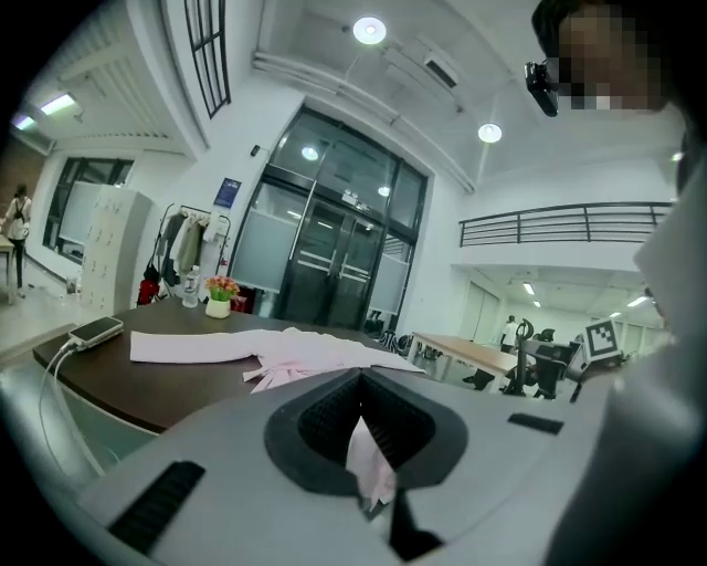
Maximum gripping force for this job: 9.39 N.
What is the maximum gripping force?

9.39 N

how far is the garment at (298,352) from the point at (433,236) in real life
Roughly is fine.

4.0 m

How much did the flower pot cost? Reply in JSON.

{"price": null, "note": "can't tell from the photo"}

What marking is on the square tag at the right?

It has a blocky black-and-white pattern, like a fiducial marker.

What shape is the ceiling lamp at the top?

The lamp looks round.

